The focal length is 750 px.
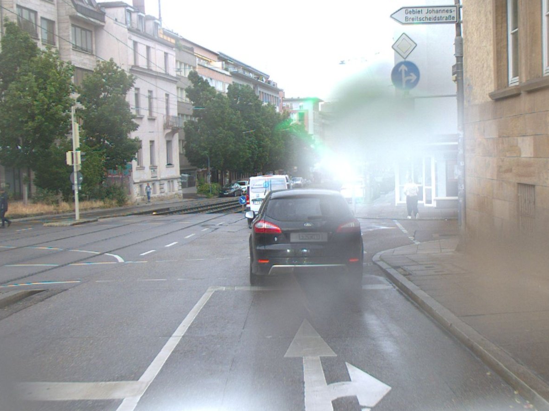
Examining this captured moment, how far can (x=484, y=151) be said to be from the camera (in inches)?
540

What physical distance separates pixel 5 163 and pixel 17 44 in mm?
6793

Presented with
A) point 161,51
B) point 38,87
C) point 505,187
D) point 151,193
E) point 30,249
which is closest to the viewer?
point 505,187

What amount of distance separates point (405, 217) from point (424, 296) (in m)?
20.0

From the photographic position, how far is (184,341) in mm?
7619

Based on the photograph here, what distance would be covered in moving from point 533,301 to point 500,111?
180 inches

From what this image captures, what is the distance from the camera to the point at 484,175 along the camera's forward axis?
1382cm

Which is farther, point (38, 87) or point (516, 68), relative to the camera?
point (38, 87)

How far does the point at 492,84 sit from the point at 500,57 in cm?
61

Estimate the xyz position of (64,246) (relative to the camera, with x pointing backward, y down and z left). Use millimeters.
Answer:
(-22355, 1153, 6224)

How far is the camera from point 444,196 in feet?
103

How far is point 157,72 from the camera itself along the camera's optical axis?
226 feet

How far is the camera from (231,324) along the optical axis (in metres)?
8.46

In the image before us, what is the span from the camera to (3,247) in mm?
22175

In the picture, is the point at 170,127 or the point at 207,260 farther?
the point at 170,127

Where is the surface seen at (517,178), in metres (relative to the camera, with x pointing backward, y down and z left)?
(-11.73, -0.41, -3.86)

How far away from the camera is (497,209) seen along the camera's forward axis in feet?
42.5

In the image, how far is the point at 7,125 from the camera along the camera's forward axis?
4273cm

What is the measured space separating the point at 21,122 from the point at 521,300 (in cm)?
3847

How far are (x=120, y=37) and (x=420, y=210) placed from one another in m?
41.0

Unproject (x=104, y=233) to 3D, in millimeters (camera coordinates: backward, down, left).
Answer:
(-27575, 972, 6213)

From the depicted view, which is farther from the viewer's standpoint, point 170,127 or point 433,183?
point 170,127

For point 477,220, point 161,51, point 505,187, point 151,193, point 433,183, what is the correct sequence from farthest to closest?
point 161,51, point 151,193, point 433,183, point 477,220, point 505,187
